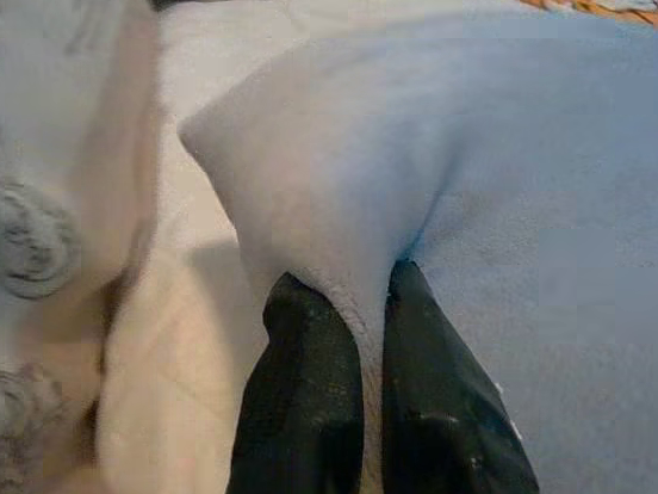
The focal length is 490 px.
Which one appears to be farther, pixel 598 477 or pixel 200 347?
pixel 200 347

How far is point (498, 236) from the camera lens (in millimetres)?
110

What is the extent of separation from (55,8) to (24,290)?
0.900ft

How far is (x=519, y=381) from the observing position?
86 millimetres

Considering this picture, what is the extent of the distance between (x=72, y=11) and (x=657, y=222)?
0.488 metres

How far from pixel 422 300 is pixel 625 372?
0.043 m

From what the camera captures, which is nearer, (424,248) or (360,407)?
(360,407)

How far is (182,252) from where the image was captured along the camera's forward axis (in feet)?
1.385

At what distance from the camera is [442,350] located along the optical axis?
6.8 cm

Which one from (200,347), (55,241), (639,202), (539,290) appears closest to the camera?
(539,290)

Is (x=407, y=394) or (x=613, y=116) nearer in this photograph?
(x=407, y=394)

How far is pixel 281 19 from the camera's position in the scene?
2.806ft

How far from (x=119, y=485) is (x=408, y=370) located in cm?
28.1

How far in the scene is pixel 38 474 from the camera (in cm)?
22.6

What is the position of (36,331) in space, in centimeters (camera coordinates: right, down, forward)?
(-15.4, 4.4, 25.0)

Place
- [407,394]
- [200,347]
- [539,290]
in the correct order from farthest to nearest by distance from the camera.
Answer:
[200,347]
[539,290]
[407,394]

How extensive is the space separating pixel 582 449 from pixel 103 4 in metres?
0.624

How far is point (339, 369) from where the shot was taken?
0.215ft

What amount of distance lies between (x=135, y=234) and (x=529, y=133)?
0.350m

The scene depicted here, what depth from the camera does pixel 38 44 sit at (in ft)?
1.130

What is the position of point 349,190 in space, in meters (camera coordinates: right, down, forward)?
(0.004, -0.010, 0.087)

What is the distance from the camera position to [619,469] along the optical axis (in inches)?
3.09

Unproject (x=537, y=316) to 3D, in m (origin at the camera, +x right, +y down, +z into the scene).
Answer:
(0.040, 0.014, 0.096)
